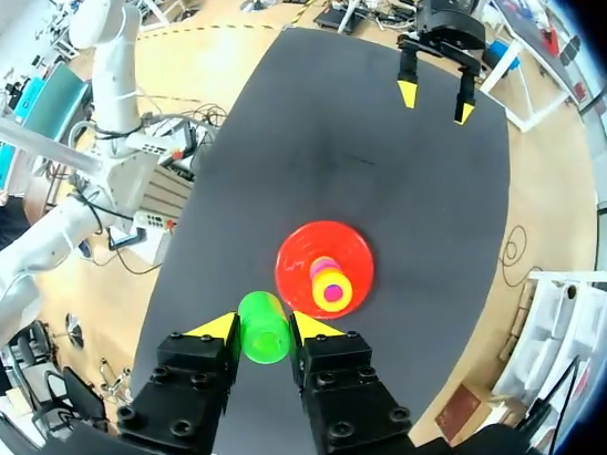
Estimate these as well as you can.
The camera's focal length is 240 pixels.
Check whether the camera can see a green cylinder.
Yes.

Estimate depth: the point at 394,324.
38.6 cm.

